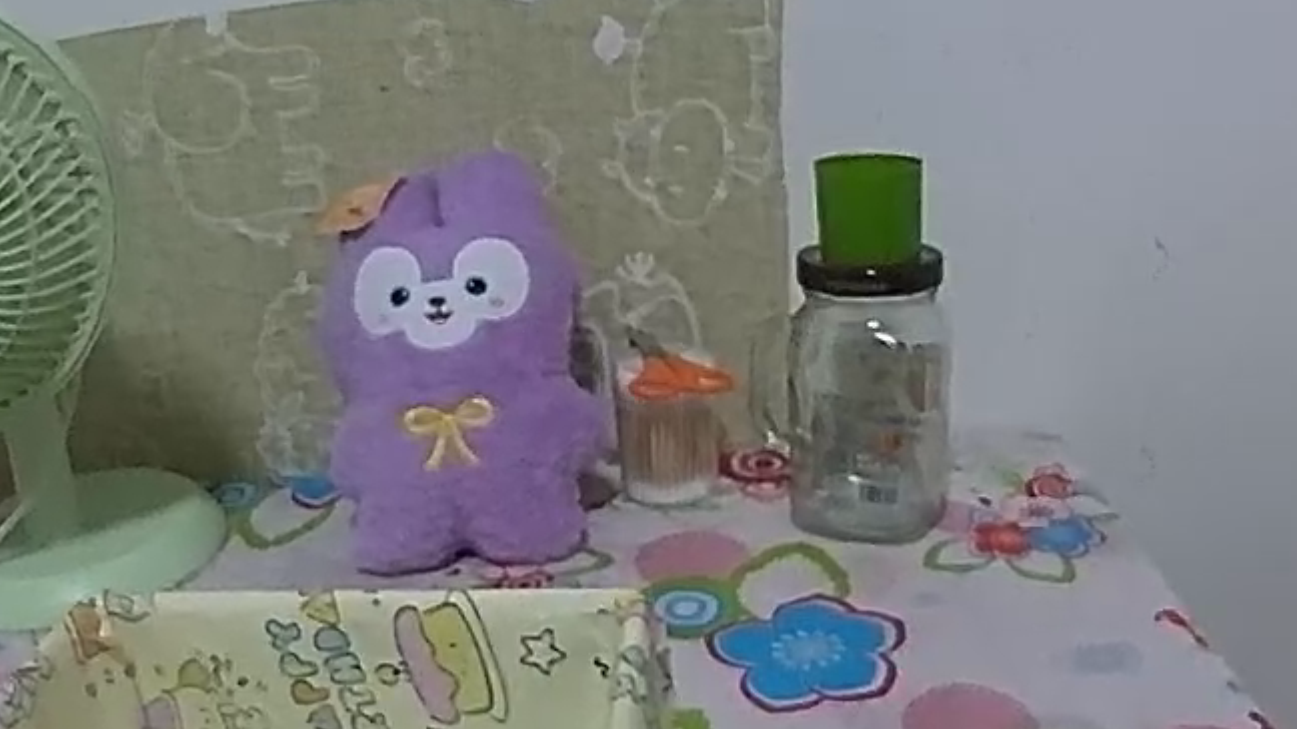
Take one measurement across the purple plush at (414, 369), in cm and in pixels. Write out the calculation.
Real span ~ 12.5 cm
Endpoints: (331, 378), (570, 355)
Span in the image = sqrt((570 - 331)**2 + (378 - 355)**2) = 240 px
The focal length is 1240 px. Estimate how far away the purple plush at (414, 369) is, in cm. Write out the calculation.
Depth = focal length * real span / span in the image = 1240 * 12.5 / 240 = 64.6 cm
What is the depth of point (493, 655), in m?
0.388
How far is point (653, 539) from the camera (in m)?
0.640
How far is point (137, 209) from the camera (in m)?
0.685
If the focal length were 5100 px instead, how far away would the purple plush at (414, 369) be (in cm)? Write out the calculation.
Depth = focal length * real span / span in the image = 5100 * 12.5 / 240 = 265.6 cm
